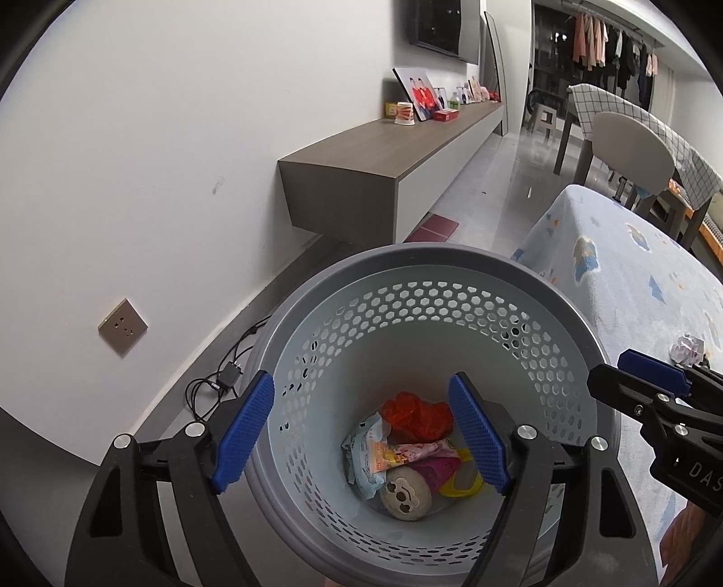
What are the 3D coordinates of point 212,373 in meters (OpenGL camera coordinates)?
(-0.399, -0.189, -0.644)

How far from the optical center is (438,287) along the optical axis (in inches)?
10.03

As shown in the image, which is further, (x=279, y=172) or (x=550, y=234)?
(x=279, y=172)

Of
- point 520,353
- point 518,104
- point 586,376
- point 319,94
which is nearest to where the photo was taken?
point 586,376

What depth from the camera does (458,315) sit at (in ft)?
0.896

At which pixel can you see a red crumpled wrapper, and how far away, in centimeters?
[416,415], 32.8 centimeters

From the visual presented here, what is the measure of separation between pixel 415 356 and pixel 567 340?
172mm

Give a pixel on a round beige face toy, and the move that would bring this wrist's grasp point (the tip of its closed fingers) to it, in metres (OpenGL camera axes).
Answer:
(405,492), offset (0.052, -0.191, -0.140)

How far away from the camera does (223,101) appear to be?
39.9 cm

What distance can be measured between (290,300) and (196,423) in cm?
13.4

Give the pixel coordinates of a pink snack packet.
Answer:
(409, 453)

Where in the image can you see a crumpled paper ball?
(687,349)

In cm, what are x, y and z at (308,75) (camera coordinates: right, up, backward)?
(-14.0, 59.2, -53.4)

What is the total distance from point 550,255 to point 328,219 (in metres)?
0.505

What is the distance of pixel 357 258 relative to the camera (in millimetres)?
225

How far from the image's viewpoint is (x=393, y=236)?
23.66 inches

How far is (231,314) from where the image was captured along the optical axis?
66.4 centimetres

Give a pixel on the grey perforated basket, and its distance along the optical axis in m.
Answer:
[533,289], 0.205 m

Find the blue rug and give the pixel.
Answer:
[633,280]

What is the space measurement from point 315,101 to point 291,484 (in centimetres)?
80.9

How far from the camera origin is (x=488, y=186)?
133.7 cm

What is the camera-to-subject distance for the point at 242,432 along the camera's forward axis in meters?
0.080
